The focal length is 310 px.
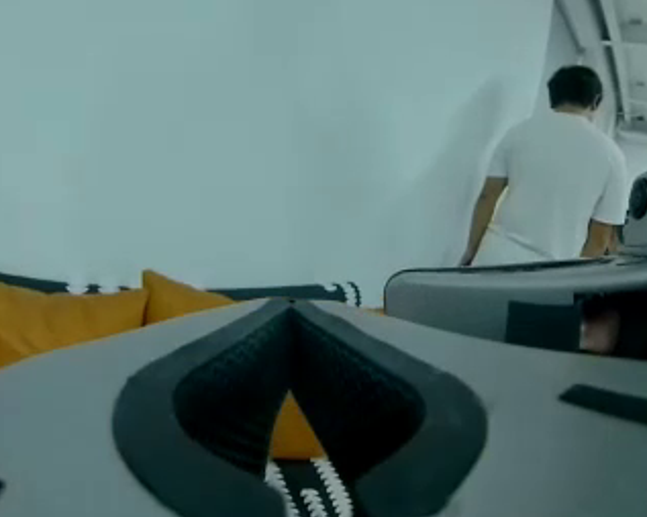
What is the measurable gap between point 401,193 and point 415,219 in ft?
0.505

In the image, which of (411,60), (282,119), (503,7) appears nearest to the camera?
(282,119)

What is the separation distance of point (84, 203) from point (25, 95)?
0.757 feet

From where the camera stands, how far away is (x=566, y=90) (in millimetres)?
907

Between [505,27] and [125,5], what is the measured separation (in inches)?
53.94

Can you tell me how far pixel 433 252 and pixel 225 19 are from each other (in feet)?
3.731

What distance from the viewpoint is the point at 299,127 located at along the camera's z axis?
671mm

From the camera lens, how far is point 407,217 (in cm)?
106.9

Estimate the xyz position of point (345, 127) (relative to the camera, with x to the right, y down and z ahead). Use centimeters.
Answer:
(6.4, -33.1, 74.6)

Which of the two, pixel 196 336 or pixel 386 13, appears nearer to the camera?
pixel 196 336

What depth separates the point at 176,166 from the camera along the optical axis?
558mm

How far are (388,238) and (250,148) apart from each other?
0.599 metres

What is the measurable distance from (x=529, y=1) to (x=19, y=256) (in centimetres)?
203.7

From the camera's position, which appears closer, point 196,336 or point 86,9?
point 196,336

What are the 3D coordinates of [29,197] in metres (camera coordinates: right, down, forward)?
(-0.537, -0.070, 0.421)

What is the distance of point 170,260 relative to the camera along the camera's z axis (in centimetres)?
65.2

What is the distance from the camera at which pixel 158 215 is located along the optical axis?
0.587m

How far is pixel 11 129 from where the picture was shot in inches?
13.62

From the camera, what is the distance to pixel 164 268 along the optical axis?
65.4 cm

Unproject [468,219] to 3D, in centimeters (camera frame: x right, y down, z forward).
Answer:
(65.1, -14.6, 135.1)

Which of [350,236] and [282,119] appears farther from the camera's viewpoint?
[350,236]

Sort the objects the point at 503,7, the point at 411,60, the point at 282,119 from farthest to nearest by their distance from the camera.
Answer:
the point at 503,7, the point at 411,60, the point at 282,119

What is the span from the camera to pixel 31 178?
1.339 ft
